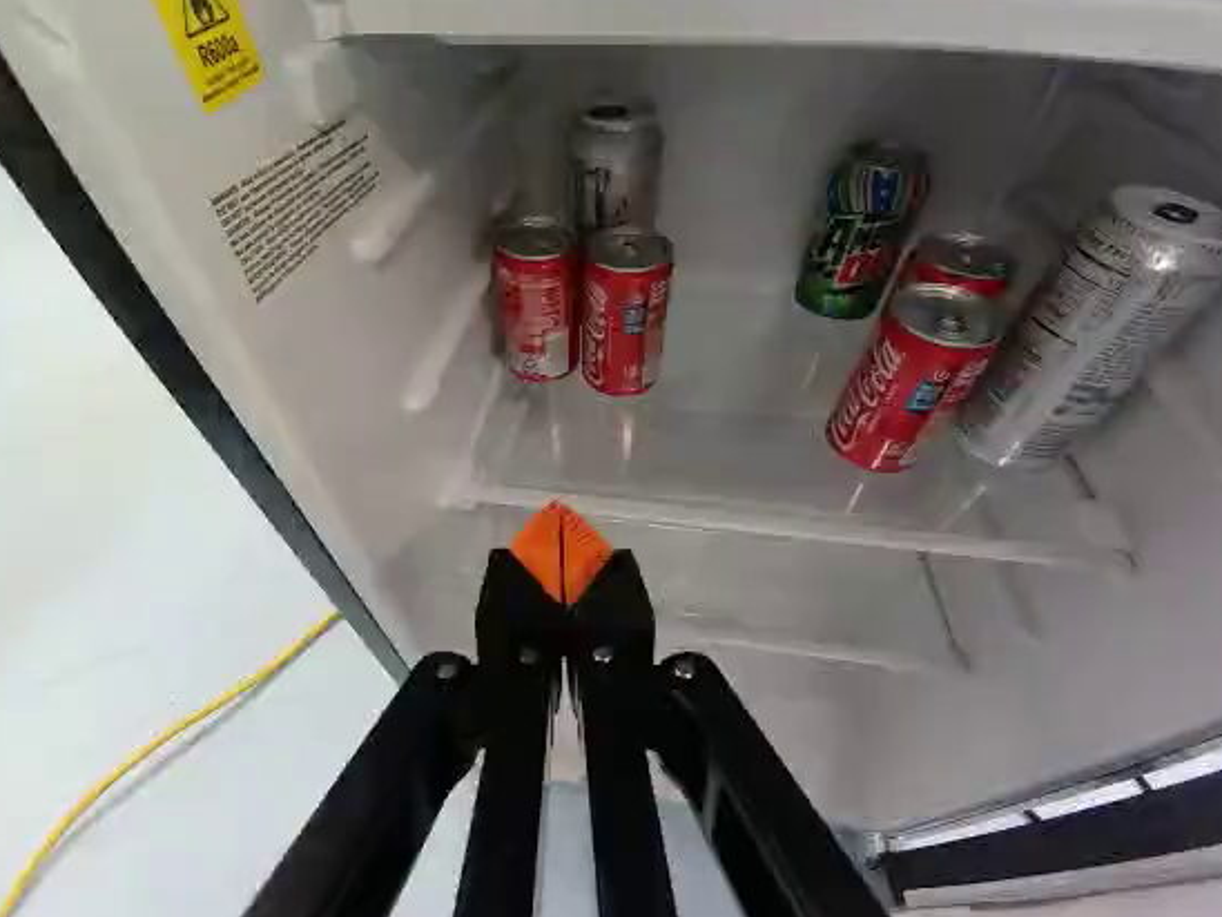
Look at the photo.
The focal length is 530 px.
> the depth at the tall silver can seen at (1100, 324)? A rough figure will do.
26 cm
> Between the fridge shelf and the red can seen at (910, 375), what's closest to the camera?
The red can
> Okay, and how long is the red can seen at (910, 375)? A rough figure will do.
11 cm
